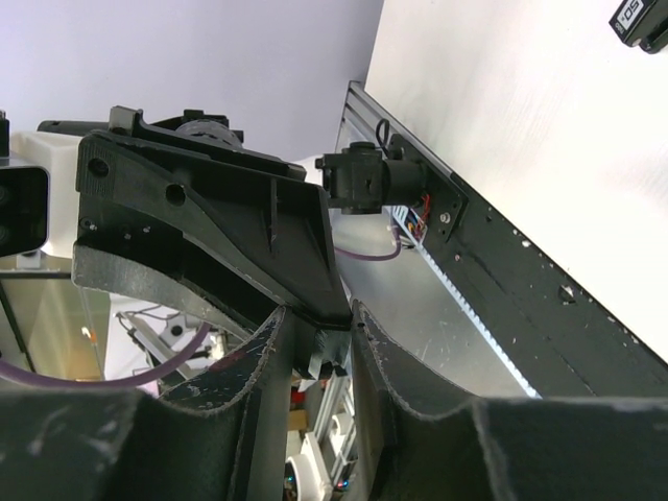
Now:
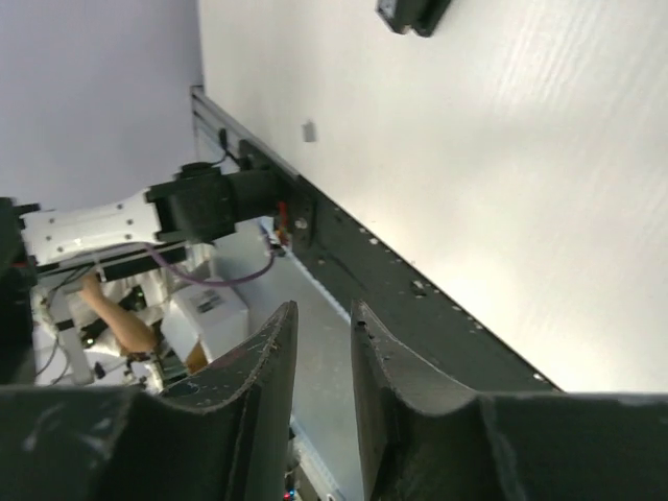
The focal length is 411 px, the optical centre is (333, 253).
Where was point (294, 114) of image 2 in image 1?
[463, 116]
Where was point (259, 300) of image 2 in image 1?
[367, 287]
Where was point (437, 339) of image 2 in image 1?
[578, 348]
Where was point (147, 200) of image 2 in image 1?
[316, 166]
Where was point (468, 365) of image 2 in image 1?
[610, 378]
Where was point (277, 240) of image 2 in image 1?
[407, 232]
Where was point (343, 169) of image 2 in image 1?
[508, 172]
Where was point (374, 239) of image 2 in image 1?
[526, 242]
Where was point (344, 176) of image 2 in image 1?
[507, 179]
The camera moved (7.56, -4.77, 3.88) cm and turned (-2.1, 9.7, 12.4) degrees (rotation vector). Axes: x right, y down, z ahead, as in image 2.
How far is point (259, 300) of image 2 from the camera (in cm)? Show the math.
Same point in image 1: (367, 287)
Lens distortion: small
Corrected for the turn = (367, 287) rotated by (2.1, -9.7, -12.4) degrees = (303, 271)
Disparity in x = 303 - 259 = 44 px
Pixels from centre = 303 - 333 = -30 px
Depth = (focal length × move right - pixels from centre × move ahead) / disparity = (411 × 7.56 - (-30) × 3.88) / 44 = (3107.16 - (-116.4)) / 44 = 3223.56 / 44 = 73.3 cm
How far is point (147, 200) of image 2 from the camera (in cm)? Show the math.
Same point in image 1: (316, 166)
Lens distortion: small
Corrected for the turn = (316, 166) rotated by (2.1, -9.7, -12.4) degrees = (224, 161)
Disparity in x = 224 - 147 = 77 px
Pixels from centre = 224 - 333 = -109 px
Depth = (focal length × move right - pixels from centre × move ahead) / disparity = (411 × 7.56 - (-109) × 3.88) / 77 = (3107.16 - (-422.92)) / 77 = 3530.08 / 77 = 45.8 cm
